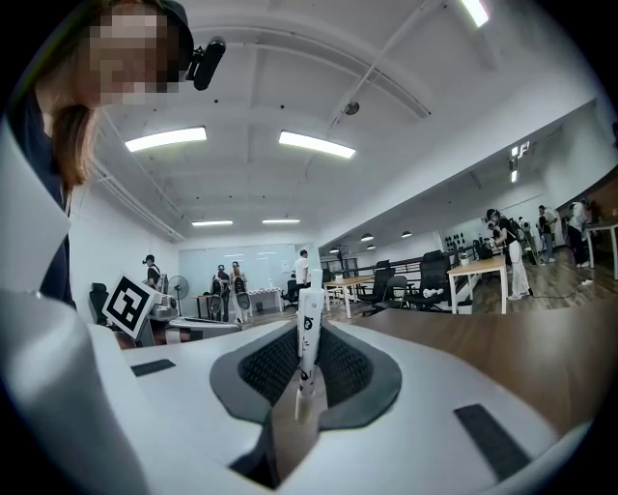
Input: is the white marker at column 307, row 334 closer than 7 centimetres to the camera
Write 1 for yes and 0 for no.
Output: 0
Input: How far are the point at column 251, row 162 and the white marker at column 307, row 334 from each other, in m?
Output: 3.763 metres
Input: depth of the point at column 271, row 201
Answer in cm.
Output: 479.0 centimetres
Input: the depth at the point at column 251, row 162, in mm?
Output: 2955 millimetres
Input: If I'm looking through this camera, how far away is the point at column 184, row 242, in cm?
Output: 426.1 centimetres
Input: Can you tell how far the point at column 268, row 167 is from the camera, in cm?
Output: 323.4 centimetres
